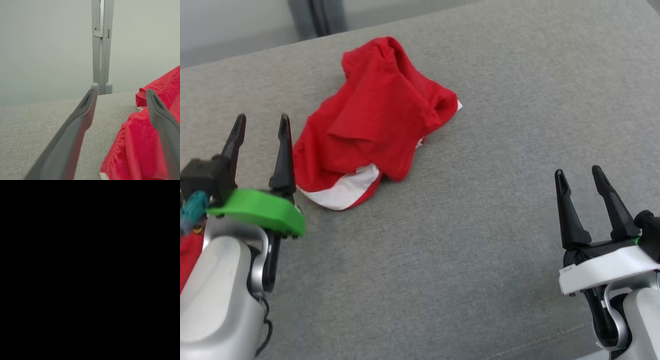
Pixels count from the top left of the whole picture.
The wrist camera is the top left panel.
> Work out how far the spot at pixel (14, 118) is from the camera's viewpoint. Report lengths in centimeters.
approximately 28.6 centimeters
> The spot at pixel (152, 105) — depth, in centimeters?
approximately 8.1 centimeters
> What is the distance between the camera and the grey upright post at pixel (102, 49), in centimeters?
approximately 55.3 centimeters
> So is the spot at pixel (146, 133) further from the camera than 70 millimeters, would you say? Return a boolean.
true
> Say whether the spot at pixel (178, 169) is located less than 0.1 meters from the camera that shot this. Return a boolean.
true
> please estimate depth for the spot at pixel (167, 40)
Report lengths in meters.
approximately 0.555 meters
